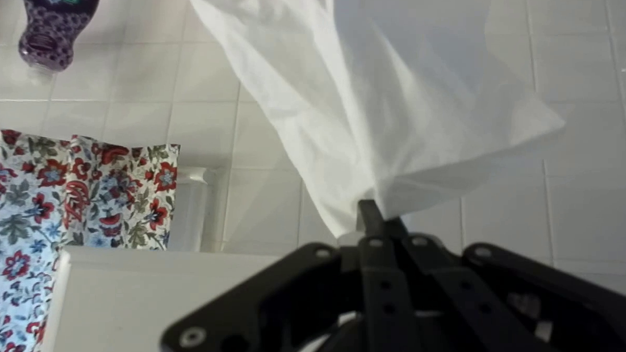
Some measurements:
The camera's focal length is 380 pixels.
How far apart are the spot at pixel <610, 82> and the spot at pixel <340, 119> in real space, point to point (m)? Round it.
Close to 0.58 metres.
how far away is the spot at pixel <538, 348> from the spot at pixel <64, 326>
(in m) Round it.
About 0.26 metres apart.
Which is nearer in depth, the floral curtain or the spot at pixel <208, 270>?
I'd say the spot at pixel <208, 270>.
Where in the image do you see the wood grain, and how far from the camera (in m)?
I don't see the wood grain anywhere in the frame.
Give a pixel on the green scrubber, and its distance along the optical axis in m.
No green scrubber in view, so I can't say.
